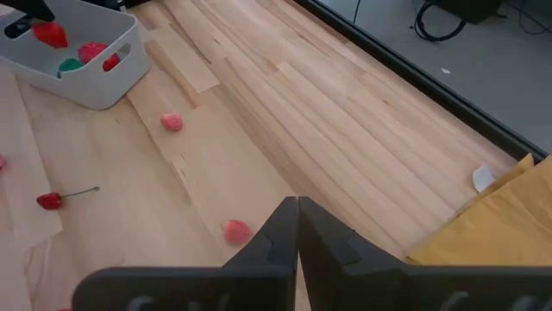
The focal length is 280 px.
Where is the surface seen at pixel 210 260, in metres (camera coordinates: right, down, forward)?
(-0.070, 0.114, 0.309)

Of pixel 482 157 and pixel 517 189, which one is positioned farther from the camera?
pixel 482 157

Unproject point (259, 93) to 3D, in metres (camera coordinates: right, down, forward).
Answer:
(-0.023, -0.100, 0.445)

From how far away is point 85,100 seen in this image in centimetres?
40.6

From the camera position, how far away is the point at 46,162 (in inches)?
14.76

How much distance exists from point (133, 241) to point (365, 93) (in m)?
0.386

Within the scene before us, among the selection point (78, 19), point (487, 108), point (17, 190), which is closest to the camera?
point (17, 190)

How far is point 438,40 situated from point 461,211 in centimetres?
192.6

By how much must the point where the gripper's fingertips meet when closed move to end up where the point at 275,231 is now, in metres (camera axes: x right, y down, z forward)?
(-0.010, 0.001, -0.035)

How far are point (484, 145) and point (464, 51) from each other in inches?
72.28

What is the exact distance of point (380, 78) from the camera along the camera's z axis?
0.465 m

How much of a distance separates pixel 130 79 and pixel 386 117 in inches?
15.80

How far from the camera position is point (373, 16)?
2.027 meters

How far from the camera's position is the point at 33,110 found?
0.426 meters

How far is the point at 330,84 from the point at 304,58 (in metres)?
0.075

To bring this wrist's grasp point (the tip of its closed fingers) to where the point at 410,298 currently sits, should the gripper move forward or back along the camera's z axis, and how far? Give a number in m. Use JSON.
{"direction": "back", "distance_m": 0.073}

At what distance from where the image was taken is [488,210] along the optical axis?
32.5 centimetres

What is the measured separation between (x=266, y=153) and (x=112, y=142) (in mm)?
218

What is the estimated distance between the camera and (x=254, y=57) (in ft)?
1.616

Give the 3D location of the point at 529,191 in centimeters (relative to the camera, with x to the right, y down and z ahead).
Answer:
(29.7, 4.0, 32.2)

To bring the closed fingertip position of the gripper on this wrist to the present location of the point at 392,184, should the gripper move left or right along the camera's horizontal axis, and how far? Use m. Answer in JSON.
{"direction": "right", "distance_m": 0.144}

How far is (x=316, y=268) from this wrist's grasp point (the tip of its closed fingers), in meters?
0.033

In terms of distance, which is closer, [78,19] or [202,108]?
[202,108]

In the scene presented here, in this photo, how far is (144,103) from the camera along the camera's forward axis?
43.4 cm

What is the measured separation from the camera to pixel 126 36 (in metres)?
0.400

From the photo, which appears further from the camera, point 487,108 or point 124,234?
point 487,108

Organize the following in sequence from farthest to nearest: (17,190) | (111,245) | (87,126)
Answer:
(87,126) → (17,190) → (111,245)
